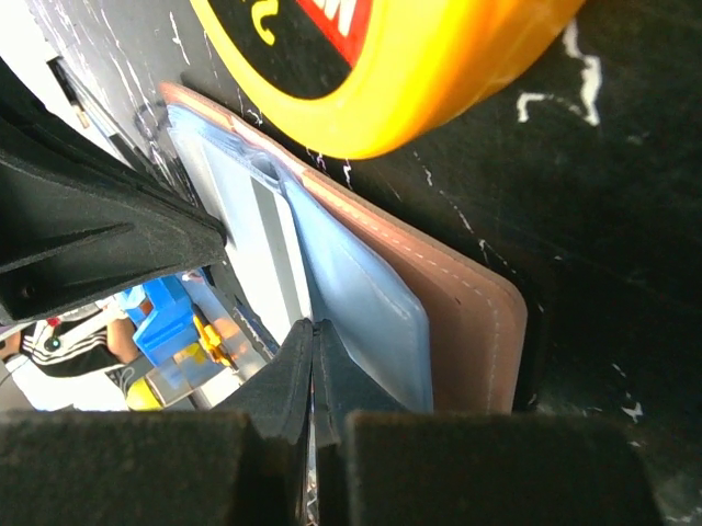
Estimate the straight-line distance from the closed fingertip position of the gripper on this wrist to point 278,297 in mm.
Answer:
26

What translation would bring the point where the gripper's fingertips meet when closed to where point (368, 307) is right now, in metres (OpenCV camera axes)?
(0.016, -0.011, -0.043)

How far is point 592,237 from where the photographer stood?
60mm

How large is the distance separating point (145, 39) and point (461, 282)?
0.164 m

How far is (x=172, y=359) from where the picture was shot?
80.4 centimetres

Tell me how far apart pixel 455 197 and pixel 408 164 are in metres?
0.011

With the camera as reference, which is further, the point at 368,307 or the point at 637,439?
the point at 368,307

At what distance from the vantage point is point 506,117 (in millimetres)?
61

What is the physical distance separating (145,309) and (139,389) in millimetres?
160

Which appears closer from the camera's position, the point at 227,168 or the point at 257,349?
the point at 227,168

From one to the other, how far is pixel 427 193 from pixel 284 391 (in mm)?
44

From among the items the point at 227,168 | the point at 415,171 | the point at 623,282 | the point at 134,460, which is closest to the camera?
the point at 134,460

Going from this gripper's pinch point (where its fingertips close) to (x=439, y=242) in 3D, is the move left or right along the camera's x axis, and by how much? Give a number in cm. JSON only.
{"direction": "right", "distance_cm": 2.7}

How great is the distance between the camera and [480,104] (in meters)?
0.063

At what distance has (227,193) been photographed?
15.4 centimetres

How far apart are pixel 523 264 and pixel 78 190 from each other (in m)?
0.145

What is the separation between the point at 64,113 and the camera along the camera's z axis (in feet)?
2.042

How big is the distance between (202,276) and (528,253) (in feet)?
1.468

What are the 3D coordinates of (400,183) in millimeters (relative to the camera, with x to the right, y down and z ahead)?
(9, -15, 88)

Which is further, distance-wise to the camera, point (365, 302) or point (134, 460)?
point (365, 302)

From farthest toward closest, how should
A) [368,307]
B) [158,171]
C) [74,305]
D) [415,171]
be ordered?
[158,171] > [74,305] > [368,307] > [415,171]

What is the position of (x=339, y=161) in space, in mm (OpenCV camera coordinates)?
(-3, -22, 102)

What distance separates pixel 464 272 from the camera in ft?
0.260

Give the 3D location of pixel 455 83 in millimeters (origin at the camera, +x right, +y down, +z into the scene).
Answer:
(9, -15, 40)

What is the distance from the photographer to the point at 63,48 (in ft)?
1.358

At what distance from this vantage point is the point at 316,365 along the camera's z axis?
0.104 metres

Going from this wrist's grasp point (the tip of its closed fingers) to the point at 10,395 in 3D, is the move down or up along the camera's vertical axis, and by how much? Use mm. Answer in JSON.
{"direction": "down", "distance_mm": 242}
